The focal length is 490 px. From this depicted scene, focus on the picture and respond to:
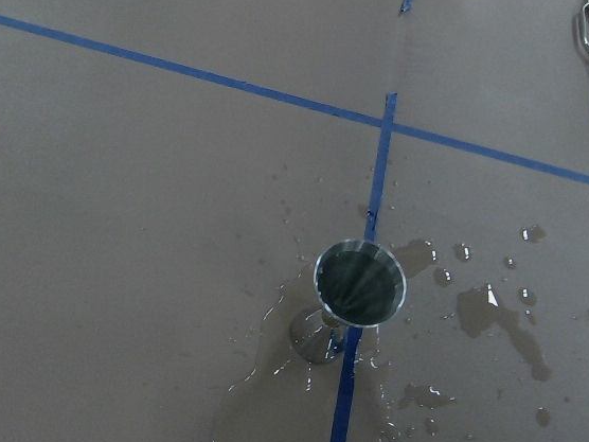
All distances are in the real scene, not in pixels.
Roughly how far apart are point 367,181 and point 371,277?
16.5cm

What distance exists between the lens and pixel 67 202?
0.369 meters

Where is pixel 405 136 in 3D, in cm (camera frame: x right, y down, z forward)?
(10.0, -7.6, 44.4)

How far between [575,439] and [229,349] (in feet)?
0.824

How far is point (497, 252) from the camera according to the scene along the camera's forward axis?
1.320 ft

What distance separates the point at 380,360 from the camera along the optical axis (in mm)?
347

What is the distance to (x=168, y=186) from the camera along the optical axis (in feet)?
1.272

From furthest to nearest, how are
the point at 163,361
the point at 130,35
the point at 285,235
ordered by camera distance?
the point at 130,35 → the point at 285,235 → the point at 163,361

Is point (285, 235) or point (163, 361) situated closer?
point (163, 361)

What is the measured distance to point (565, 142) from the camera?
469 millimetres

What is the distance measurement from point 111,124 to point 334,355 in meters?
0.256

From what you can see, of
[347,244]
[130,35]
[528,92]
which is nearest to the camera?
[347,244]

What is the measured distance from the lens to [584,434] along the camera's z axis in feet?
1.128

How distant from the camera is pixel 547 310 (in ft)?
1.263

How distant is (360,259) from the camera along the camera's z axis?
10.31 inches

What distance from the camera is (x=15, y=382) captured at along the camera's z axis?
0.309m

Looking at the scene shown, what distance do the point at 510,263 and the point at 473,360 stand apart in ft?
0.301

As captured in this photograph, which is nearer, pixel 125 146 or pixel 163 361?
pixel 163 361

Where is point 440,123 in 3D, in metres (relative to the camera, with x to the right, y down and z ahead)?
(0.135, -0.090, 0.458)

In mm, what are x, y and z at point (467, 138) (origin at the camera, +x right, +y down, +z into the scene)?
(159, -76, 454)

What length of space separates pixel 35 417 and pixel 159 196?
0.560 feet

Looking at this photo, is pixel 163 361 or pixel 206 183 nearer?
pixel 163 361

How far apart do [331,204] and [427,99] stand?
15.6cm
